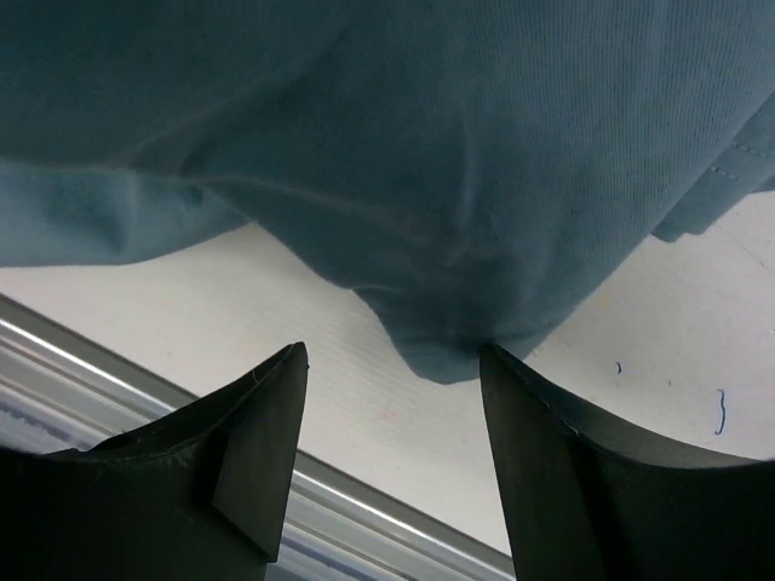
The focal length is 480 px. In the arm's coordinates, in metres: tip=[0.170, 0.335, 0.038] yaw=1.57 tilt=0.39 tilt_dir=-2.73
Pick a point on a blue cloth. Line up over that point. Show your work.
Blue cloth: pixel (464, 160)
Where the gripper would land: (401, 325)
Gap right in the picture ~ 0.018 m
Gap up in the picture ~ 0.062 m
Picture right, in the arm's axes = (cos(yaw), sin(yaw)) = (cos(1.57), sin(1.57)) = (0.001, 1.000)
Picture up, in the arm's axes = (-sin(yaw), cos(yaw)) = (-1.000, 0.001)
Move = gap right * picture right + gap up * picture up = 0.018 * (0.001, 1.000) + 0.062 * (-1.000, 0.001) = (-0.062, 0.018) m
Goal = tip + move = (0.170, 0.335) + (-0.062, 0.018) = (0.108, 0.353) m
Length of the move = sqrt((-0.062)**2 + 0.018**2) = 0.065 m
Already lined up (within 0.02 m)? 0.065 >= 0.02, so no
